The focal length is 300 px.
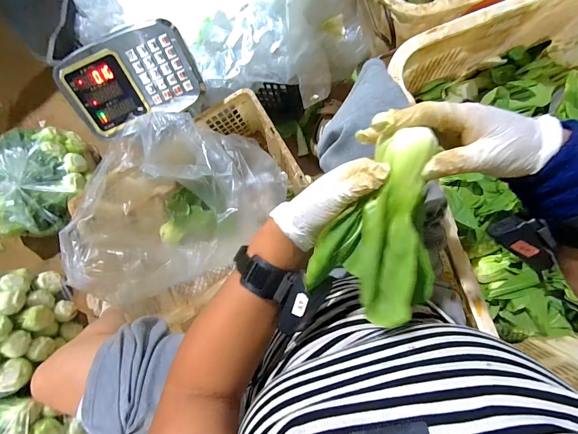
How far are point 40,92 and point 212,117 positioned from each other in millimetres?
810

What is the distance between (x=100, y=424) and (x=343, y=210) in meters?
0.456

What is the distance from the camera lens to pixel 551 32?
59.1 cm

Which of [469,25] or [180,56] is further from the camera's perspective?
[180,56]

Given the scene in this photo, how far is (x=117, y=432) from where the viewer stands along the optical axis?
42.4 cm

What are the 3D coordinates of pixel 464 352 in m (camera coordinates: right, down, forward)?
(0.130, 0.100, 0.224)

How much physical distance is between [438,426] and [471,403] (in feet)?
0.086

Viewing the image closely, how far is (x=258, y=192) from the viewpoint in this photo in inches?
30.38

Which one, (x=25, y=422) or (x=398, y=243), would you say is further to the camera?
(x=25, y=422)

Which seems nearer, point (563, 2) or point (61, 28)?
point (563, 2)

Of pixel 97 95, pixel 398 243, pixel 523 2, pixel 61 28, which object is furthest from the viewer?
pixel 61 28

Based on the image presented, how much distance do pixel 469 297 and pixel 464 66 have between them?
1.522 feet

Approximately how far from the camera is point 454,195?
0.652 meters

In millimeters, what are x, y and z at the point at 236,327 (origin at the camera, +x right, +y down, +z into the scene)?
(-56, 116, 319)

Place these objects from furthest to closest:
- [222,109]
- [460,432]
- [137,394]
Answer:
[222,109]
[137,394]
[460,432]

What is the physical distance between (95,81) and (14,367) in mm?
716

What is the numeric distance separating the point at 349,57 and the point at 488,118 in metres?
0.502

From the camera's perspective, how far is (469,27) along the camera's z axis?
1.606 ft

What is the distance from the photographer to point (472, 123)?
255 mm

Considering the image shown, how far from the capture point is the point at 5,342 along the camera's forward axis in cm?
72.5

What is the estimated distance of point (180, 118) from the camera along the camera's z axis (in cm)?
50.6

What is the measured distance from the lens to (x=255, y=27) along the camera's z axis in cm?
61.2

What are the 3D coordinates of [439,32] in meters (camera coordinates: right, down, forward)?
(0.244, -0.299, 0.492)
